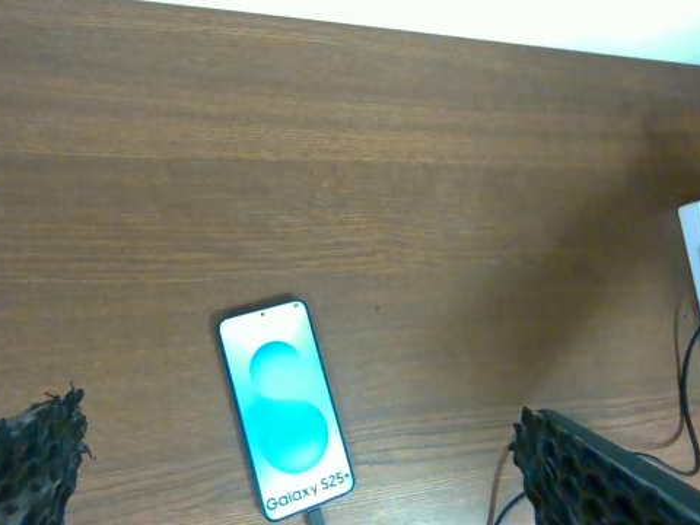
Operator: Shift needed to aim at the phone, excluding any forward motion? Round it.
Robot: Left: 0 in; down: 9 in
Operator: Going 3.9 in along the direction the fingers point: short of the phone still? (yes/no)
Robot: Yes
